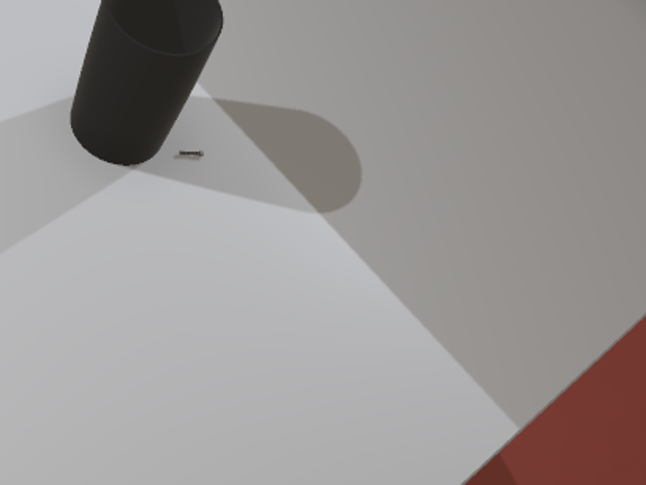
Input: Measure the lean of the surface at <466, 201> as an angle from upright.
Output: 90°.
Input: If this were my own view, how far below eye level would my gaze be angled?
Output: 50°.
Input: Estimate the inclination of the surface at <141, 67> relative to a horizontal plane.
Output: 89°.
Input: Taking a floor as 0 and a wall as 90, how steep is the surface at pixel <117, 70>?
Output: 89°.
